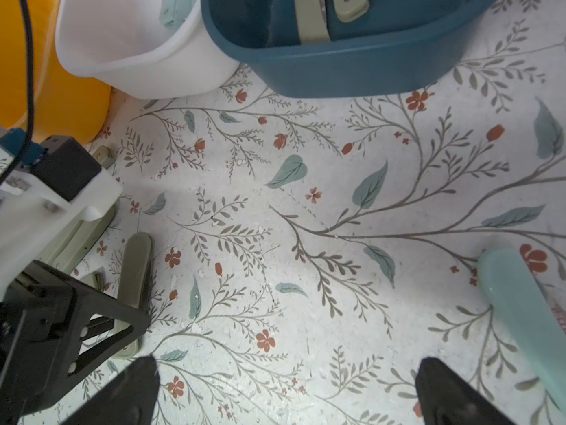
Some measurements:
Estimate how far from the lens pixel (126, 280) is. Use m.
0.246 metres
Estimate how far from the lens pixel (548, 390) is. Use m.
0.130 metres
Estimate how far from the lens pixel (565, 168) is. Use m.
0.143 metres
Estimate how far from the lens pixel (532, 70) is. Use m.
0.155 metres
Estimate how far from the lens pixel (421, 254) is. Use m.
0.163 metres
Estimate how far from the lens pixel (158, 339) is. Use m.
0.232 metres
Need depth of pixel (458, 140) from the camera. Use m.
0.164 metres
